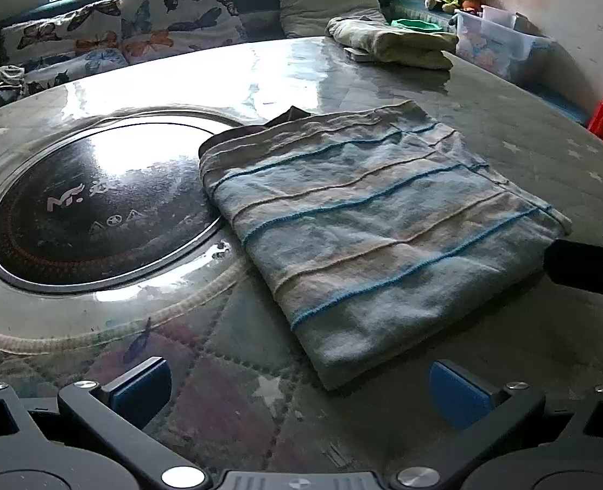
Checking: how far is the table @ (543,111) from the point at (578,99)?
Around 53.7 in.
What depth would a depth sensor at the camera report for the table @ (543,111)?
Looks like 20.0 in.
Relative to the camera, is the point at (186,433) farther off than the point at (88,86)? (yes/no)
no
Which is nearer to the camera, would you say: the point at (439,290) or the point at (560,40)?
That's the point at (439,290).
I'm trying to tell which is farther from the camera, the point at (578,99) or the point at (178,67).
The point at (578,99) is farther.
Say the depth of the point at (337,55).
22.6 in, roughly.
distance the point at (560,40) and the point at (178,67)
The distance is about 69.8 in.
Find the distance between the point at (88,86) and the point at (337,55).
Approximately 14.5 in.
